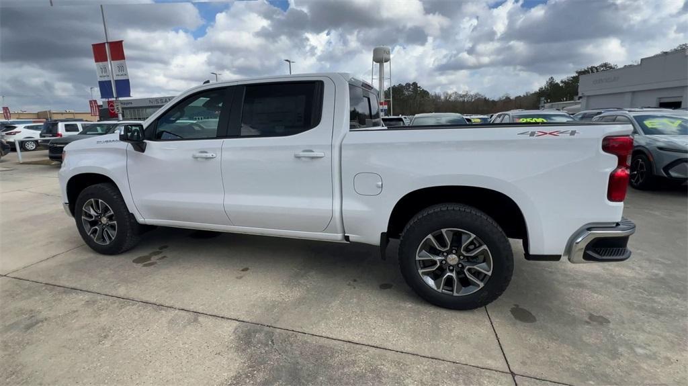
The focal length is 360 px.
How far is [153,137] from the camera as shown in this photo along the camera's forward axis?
376 centimetres

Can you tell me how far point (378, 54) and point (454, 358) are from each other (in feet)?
111

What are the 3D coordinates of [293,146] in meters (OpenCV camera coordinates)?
(-0.43, -0.41, 3.14)

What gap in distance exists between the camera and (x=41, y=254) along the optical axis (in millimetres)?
4438

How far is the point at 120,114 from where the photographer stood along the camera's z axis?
52.6 feet

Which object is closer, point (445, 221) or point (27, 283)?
point (445, 221)

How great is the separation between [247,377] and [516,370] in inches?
66.5

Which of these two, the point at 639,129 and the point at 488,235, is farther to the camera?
the point at 639,129

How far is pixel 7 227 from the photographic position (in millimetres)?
5633

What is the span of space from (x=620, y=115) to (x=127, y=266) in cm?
1016

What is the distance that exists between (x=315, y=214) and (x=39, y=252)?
3.80 metres

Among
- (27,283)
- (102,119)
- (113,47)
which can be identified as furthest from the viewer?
(102,119)

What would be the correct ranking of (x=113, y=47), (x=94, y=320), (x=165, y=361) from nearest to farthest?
(x=165, y=361) → (x=94, y=320) → (x=113, y=47)

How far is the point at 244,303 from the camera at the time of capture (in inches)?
123

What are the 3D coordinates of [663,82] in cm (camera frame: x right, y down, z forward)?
(2673, -927, 3039)

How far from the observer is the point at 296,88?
3.29m

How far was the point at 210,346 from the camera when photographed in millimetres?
2547

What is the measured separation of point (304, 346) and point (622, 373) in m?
2.03

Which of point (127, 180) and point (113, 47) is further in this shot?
point (113, 47)

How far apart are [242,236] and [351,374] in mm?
3037

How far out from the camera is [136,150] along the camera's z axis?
3.74m

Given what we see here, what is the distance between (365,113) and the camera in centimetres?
379

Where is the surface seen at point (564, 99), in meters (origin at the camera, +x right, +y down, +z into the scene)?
(38.58, -16.37, 63.69)
